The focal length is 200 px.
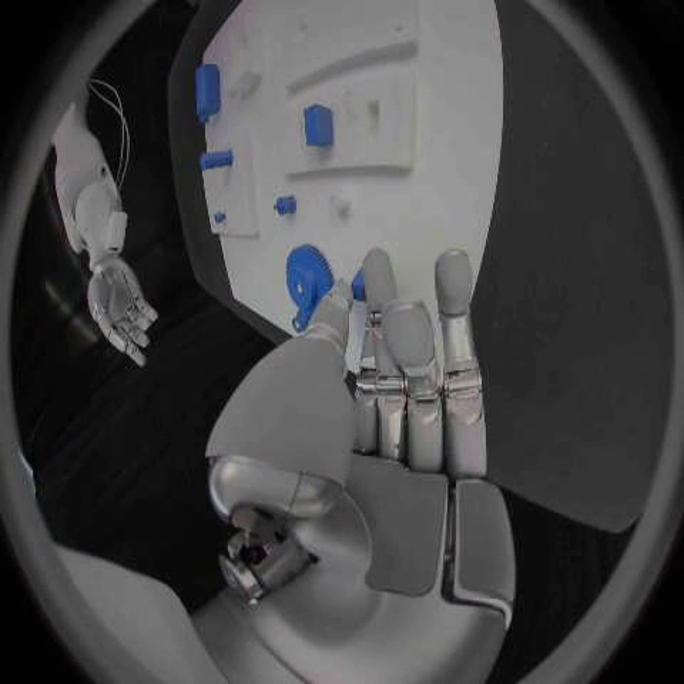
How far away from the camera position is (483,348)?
0.126 meters

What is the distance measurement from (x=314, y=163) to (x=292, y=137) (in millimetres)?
37

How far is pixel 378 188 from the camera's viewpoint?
0.387 ft

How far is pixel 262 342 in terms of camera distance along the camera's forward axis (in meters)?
0.860

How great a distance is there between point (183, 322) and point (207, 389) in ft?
1.857

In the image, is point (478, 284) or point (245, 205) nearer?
point (478, 284)

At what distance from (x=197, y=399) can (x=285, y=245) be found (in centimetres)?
72.6

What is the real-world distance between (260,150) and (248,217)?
0.064m

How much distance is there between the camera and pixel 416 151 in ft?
0.310

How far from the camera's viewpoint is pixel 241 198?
0.184m

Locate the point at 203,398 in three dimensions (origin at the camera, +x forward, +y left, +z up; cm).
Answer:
(62.3, 56.9, -17.7)

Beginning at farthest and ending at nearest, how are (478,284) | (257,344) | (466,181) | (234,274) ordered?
(257,344) → (234,274) → (478,284) → (466,181)

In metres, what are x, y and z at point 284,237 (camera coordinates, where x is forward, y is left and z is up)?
(0.188, 0.067, 0.089)

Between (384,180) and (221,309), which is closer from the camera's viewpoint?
(384,180)

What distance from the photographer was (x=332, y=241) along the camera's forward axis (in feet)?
0.516

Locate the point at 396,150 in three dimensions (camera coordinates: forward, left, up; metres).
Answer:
(0.094, -0.030, 0.094)

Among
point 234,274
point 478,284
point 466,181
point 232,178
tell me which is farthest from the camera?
point 234,274

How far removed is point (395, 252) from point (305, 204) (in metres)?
0.090

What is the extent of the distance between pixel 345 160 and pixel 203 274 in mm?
501

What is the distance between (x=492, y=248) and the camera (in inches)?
3.87

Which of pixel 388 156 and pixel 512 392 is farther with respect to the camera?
pixel 512 392

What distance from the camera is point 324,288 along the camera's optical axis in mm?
170

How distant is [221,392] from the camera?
0.654 metres
